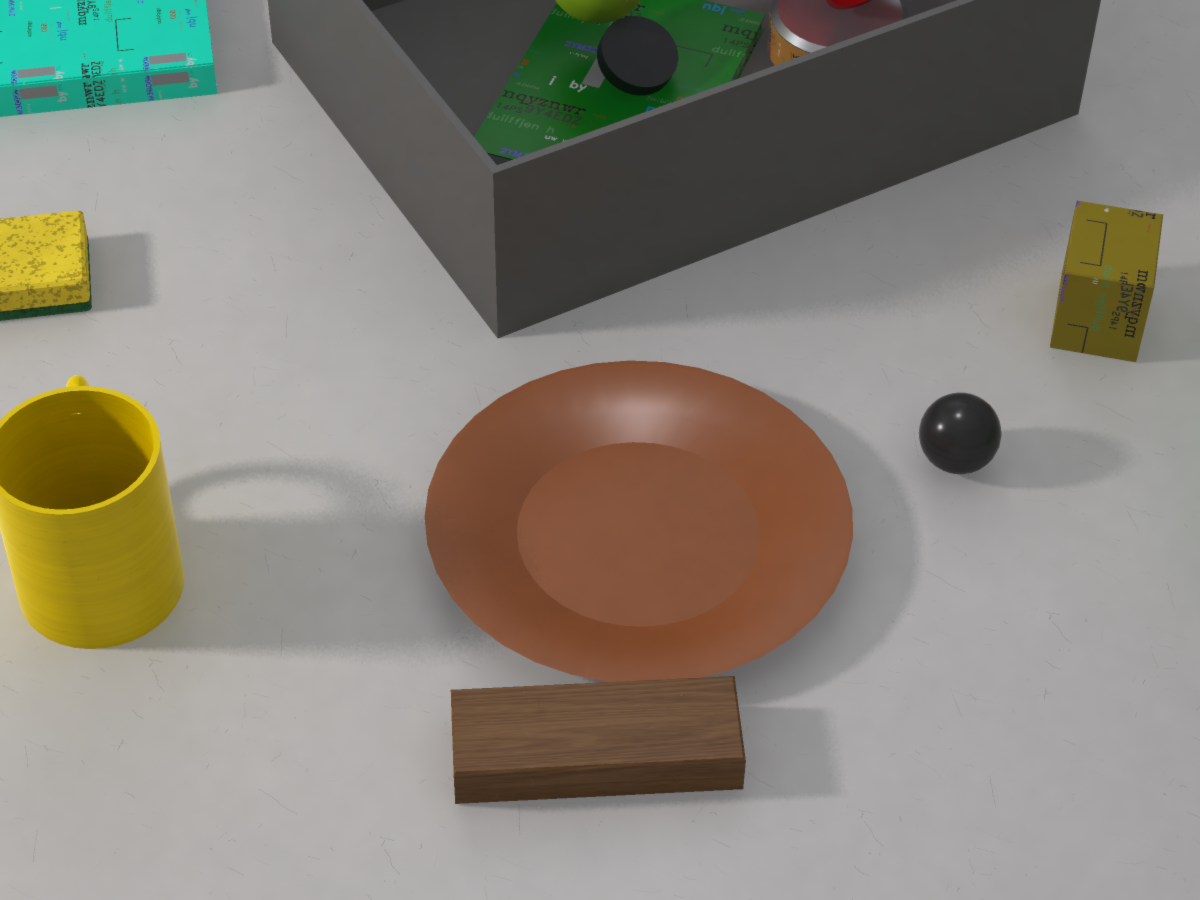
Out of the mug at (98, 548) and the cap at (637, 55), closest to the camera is the mug.
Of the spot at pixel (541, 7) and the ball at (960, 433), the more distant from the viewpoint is the spot at pixel (541, 7).
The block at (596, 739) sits 1.14 meters from the camera.
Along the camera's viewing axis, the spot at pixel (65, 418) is 1.20 meters out.
